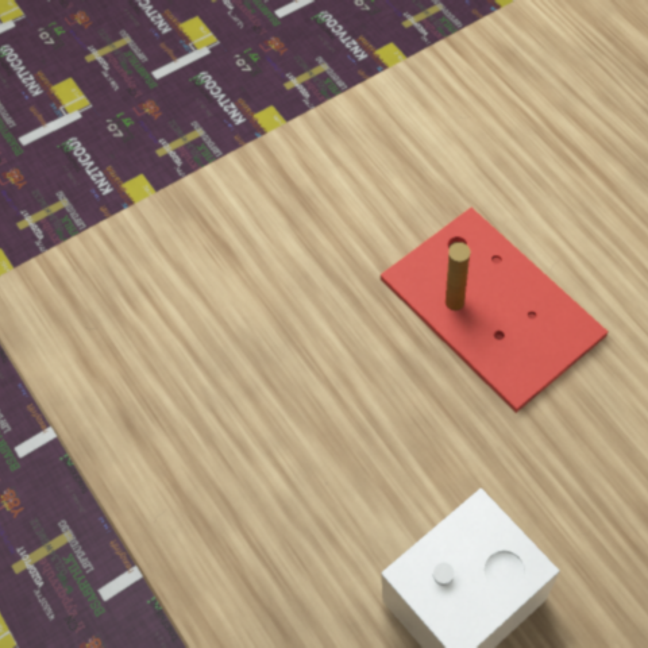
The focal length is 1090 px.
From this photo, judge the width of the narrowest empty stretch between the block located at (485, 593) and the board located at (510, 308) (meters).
0.086m.
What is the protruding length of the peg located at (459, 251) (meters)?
0.070m.
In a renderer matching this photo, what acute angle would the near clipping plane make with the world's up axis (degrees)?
61 deg.
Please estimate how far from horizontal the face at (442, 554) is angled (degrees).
0 deg.
